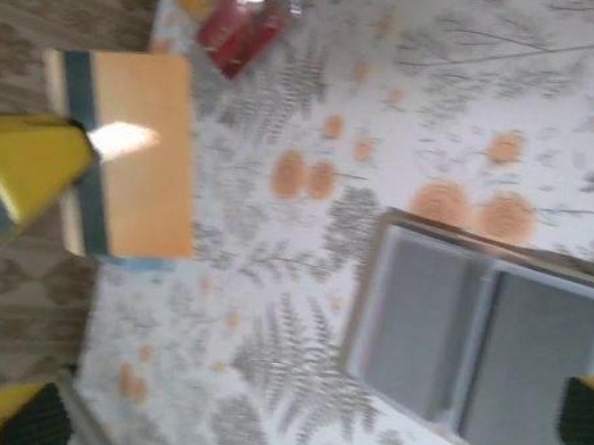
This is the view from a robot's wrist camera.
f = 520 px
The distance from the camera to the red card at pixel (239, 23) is 44 cm.
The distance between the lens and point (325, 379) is 35 cm.
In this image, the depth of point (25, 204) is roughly 19 cm.
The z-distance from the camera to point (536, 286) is 23 cm.
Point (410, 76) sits 33 cm from the camera.
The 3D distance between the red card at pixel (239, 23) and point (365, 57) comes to 14 cm.
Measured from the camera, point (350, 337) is 32 cm away.
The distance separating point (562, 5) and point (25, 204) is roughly 26 cm.
